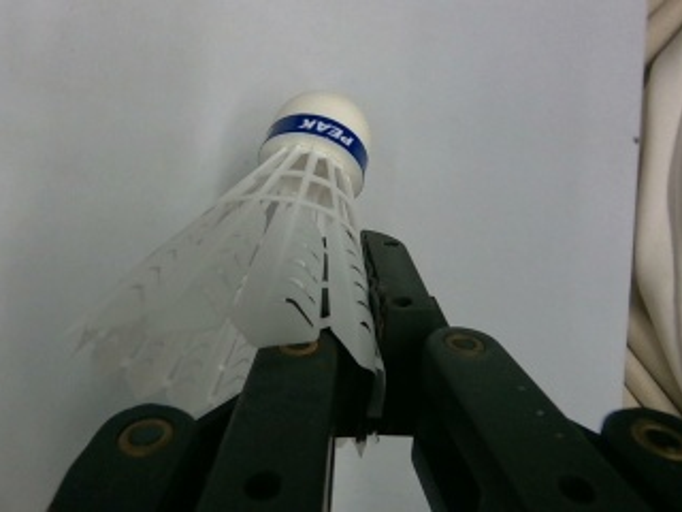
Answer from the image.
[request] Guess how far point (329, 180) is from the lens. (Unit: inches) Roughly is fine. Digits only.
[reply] 4
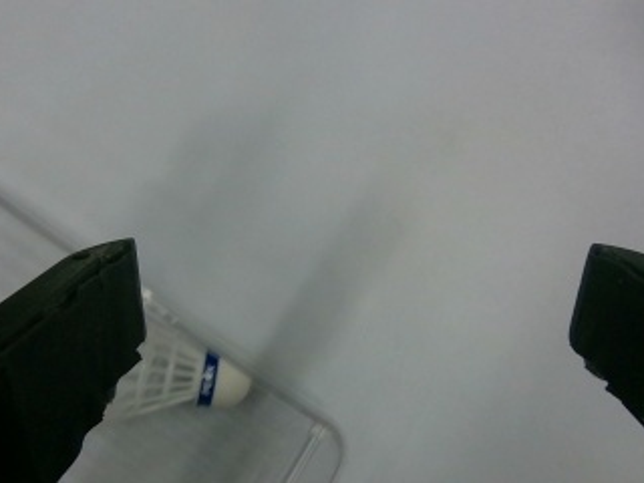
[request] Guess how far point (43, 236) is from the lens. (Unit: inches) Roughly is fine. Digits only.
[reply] 9
